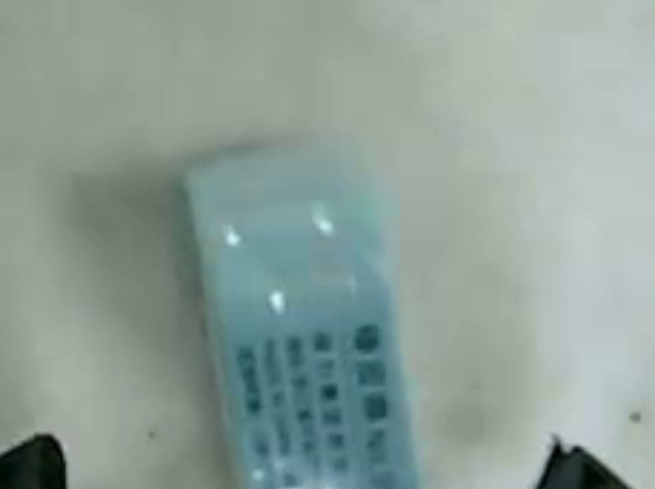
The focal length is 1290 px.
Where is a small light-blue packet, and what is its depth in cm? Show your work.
Pixel: (287, 221)
Opposite edges: (237, 478), (412, 451)
Apparent size = sqrt((412 - 237)^2 + (478 - 451)^2) = 177 px
Physical size ≈ 1.6 cm
Depth = focal length * physical size / apparent size = 1290 * 1.6 / 177 = 11.7 cm
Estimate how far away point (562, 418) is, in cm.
13.2
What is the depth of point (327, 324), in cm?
11.5
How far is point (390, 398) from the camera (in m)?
0.118
